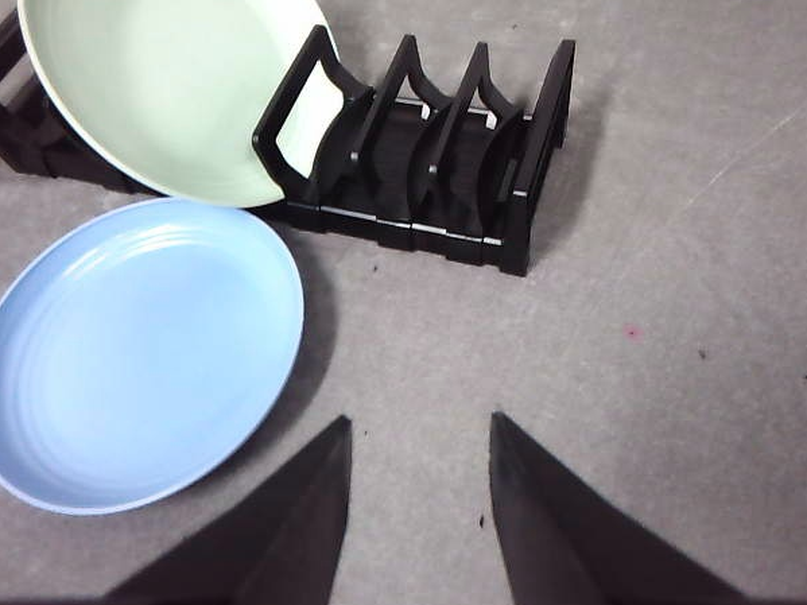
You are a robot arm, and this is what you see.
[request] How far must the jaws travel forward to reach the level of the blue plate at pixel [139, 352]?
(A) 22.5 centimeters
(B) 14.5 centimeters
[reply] A
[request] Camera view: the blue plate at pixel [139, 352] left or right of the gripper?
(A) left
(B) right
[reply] A
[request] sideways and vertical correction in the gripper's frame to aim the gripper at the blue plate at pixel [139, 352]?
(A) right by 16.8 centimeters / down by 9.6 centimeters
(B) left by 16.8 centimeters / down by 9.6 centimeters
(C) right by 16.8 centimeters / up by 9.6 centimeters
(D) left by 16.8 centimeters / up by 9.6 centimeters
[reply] B
